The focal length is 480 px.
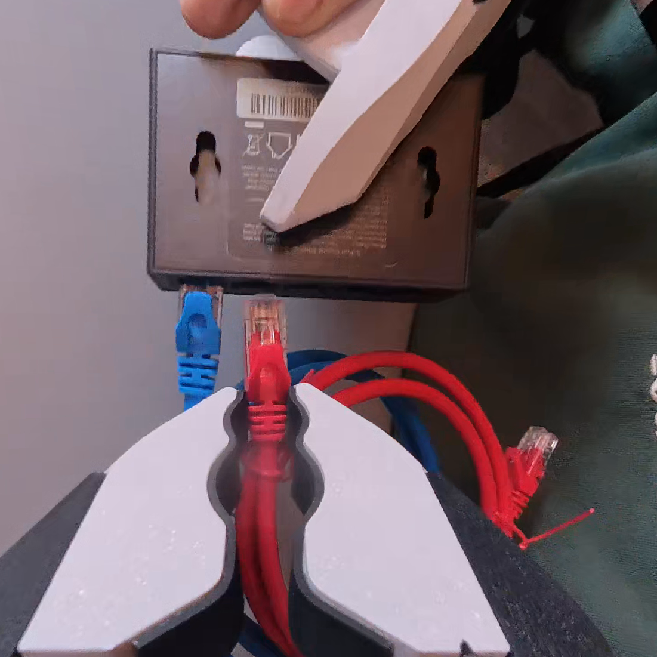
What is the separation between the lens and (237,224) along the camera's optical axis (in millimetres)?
124

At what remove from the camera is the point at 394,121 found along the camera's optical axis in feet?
0.381

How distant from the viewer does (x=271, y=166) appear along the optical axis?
128 mm

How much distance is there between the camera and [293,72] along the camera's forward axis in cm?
13.2

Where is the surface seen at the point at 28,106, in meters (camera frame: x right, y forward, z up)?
(-0.115, 0.189, 0.081)

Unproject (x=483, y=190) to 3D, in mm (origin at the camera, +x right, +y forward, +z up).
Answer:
(120, 444, 103)

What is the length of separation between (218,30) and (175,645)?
5.07 inches

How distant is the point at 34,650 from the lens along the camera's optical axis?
0.051 meters

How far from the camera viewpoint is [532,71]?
66.7cm

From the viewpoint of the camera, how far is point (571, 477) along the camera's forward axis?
230 millimetres

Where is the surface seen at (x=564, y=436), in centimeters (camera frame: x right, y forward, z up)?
(11.0, 23.8, -5.5)

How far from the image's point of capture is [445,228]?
0.135 metres

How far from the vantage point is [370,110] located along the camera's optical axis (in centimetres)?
11.2
